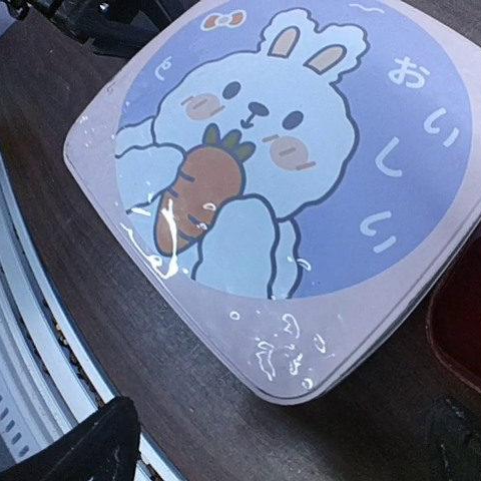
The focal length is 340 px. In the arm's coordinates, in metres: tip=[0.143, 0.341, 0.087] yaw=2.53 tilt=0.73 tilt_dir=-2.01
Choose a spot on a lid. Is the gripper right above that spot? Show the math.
Lid: pixel (292, 162)
Spot straight below the gripper: (288, 409)
Error right in the picture: about 0.004 m
Error up in the picture: about 0.090 m
Picture right, in the arm's axes = (cos(yaw), sin(yaw)) = (cos(2.53), sin(2.53)) = (-0.819, 0.574)
Picture up, in the arm's axes = (-sin(yaw), cos(yaw)) = (-0.574, -0.819)
Move = error right * picture right + error up * picture up = 0.004 * (-0.819, 0.574) + 0.090 * (-0.574, -0.819) = (-0.055, -0.071) m
Target = tip + move = (0.143, 0.341) + (-0.055, -0.071) = (0.088, 0.270) m
Length of the move = sqrt((-0.055)^2 + (-0.071)^2) = 0.090 m
Lined up (within 0.02 m)? 0.090 >= 0.02, so no
